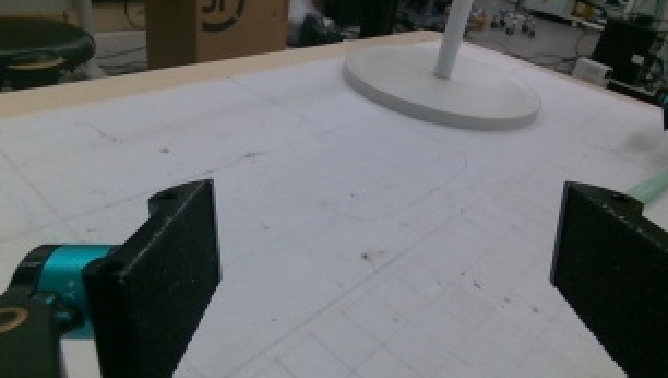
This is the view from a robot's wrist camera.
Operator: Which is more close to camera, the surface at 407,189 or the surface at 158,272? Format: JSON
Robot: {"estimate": "surface at 158,272"}
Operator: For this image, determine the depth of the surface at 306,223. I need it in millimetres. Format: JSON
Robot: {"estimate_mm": 269}
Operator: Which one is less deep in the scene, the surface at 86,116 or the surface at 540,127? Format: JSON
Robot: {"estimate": "surface at 86,116"}
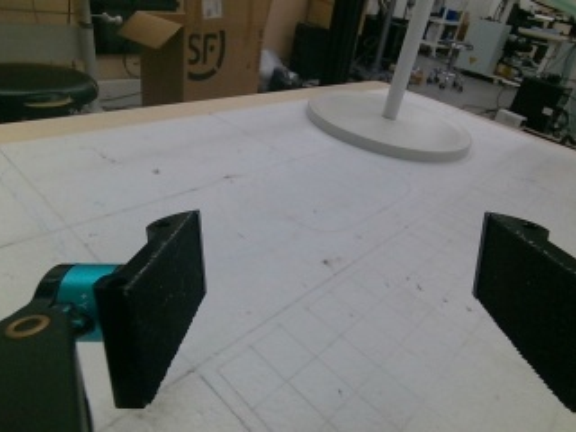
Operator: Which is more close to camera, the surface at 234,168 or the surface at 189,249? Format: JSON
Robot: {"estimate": "surface at 189,249"}
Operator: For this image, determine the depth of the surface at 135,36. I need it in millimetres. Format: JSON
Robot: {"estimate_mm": 1613}
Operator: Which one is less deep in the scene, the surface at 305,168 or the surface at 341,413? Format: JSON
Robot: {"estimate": "surface at 341,413"}
